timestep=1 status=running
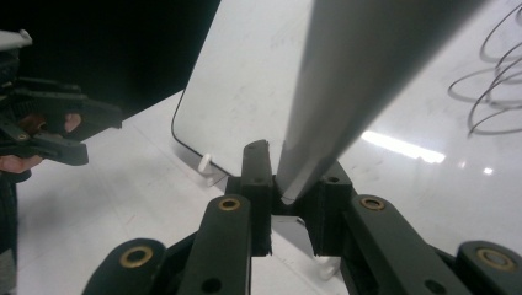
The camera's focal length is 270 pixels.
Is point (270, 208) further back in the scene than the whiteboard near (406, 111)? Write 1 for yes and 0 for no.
0

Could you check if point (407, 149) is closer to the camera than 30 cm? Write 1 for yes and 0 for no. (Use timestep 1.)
1

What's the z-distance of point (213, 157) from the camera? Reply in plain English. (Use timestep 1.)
Point (213, 157) appears at a camera distance of 30.3 cm.

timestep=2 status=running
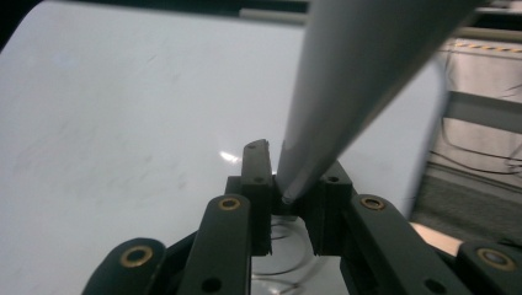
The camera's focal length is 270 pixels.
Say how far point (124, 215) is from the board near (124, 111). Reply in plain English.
The board near (124, 111) lies at a distance from point (124, 215) of about 7.2 cm.

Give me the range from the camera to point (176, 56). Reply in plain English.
In this image, the depth of point (176, 56) is roughly 18.1 cm.

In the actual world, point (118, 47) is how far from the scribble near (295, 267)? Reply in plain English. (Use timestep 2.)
Straight-line distance, point (118, 47) to the scribble near (295, 267): 20.5 cm.

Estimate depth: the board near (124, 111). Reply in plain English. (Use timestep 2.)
The picture puts the board near (124, 111) at a depth of 18.1 cm.

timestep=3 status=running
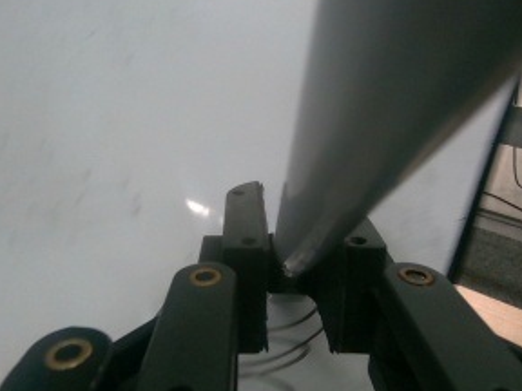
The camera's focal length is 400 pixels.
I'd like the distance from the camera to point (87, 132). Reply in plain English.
Point (87, 132) sits 16.5 cm from the camera.

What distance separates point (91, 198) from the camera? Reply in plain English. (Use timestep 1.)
The distance from the camera to point (91, 198) is 35.7 cm.

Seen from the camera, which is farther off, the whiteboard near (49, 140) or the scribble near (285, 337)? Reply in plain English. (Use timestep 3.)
Between the whiteboard near (49, 140) and the scribble near (285, 337), the more distant from the lens is the whiteboard.

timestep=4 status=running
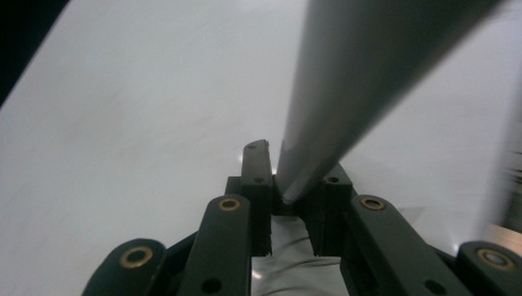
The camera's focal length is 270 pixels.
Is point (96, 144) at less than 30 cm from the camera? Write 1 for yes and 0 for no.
1

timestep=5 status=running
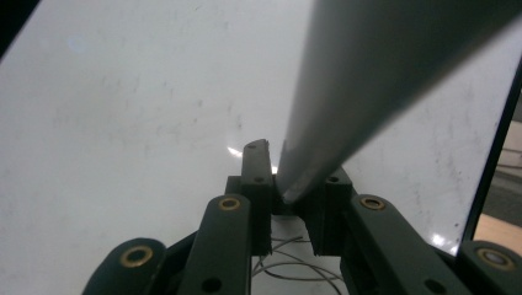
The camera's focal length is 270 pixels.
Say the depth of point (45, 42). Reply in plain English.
The camera is separated from point (45, 42) by 24.7 cm.

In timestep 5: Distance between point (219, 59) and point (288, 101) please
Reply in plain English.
The direct distance between point (219, 59) and point (288, 101) works out to 5.5 cm.

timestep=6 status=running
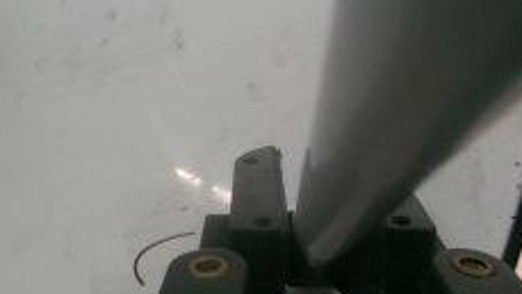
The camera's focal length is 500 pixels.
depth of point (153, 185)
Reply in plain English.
Looking through the camera, point (153, 185) is about 13.8 cm away.

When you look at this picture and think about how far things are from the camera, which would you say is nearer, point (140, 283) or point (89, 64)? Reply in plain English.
For point (140, 283) versus point (89, 64), closer to the camera is point (140, 283).

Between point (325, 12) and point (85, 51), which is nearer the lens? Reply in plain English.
Of point (85, 51) and point (325, 12), the shallower in depth is point (325, 12).

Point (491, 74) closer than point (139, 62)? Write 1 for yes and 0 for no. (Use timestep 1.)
1

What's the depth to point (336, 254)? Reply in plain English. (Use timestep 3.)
The z-distance from the camera to point (336, 254) is 8.0 cm.

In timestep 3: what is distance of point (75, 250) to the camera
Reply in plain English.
The distance between the lens and point (75, 250) is 14.7 cm.

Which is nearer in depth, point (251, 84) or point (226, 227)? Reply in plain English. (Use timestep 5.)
Looking at point (251, 84) and point (226, 227), what sits nearer the lens is point (226, 227).

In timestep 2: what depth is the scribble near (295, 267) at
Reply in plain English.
The estimated depth of the scribble near (295, 267) from the camera is 11.0 cm.

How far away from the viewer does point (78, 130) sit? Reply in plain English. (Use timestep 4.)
The distance between the lens and point (78, 130) is 20.3 cm.

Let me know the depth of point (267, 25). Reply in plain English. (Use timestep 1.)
Measured from the camera, point (267, 25) is 29.8 cm away.

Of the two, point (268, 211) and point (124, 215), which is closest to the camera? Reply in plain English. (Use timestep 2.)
Between point (268, 211) and point (124, 215), the one closer to the camera is point (268, 211).

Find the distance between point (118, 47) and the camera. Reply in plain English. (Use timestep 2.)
The range from the camera to point (118, 47) is 20.9 cm.

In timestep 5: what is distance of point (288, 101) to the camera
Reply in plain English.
Point (288, 101) is at a depth of 13.3 cm.

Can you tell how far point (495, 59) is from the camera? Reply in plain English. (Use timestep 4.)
Point (495, 59) is at a depth of 10.4 cm.

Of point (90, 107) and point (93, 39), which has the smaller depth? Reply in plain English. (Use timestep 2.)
Depth-wise, of point (90, 107) and point (93, 39), the nearer is point (90, 107).

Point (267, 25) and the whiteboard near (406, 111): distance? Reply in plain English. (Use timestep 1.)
Taking depth into account, point (267, 25) and the whiteboard near (406, 111) are 18.6 cm apart.

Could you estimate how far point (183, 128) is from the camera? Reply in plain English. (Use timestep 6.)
Relative to the camera, point (183, 128) sits at a depth of 14.2 cm.

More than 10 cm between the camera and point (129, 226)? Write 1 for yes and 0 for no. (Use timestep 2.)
1

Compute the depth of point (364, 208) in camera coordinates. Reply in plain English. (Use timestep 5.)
The picture puts point (364, 208) at a depth of 6.9 cm.

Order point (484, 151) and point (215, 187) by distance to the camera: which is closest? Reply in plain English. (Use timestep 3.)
The nearer to the camera, of point (484, 151) and point (215, 187), is point (484, 151).

